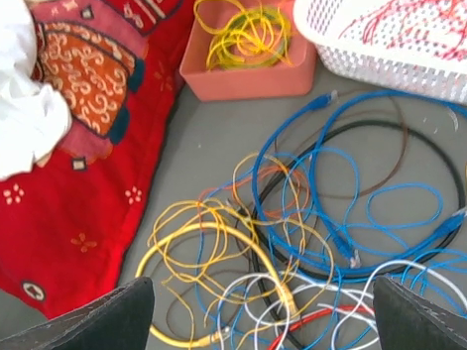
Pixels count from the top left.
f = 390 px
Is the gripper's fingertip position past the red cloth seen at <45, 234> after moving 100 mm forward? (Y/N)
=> N.
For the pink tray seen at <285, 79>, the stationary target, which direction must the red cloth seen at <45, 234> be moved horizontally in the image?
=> Right.
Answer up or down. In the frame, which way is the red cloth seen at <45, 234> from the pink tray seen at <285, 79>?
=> Down.
